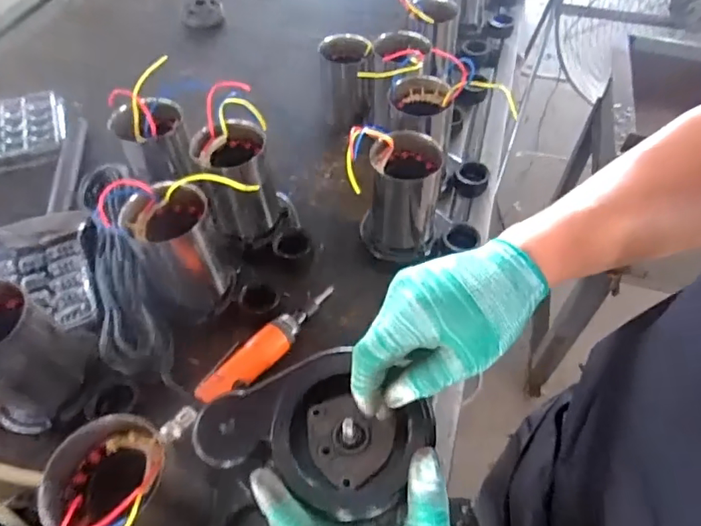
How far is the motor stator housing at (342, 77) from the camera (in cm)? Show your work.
Edge pixels: (345, 33), (345, 132)
Actual size ≈ 17.7 cm
Size in pixels = 132 - 33 = 99 px
Focal length ≈ 520 px
Depth = focal length × actual size / size in pixels = 520 × 17.7 / 99 = 93.0 cm
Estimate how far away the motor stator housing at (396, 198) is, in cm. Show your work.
Edge pixels: (411, 131), (395, 265)
Actual size ≈ 18.8 cm
Size in pixels = √((411 - 395)² + (265 - 131)²) = 135 px
Depth = focal length × actual size / size in pixels = 520 × 18.8 / 135 = 72.4 cm
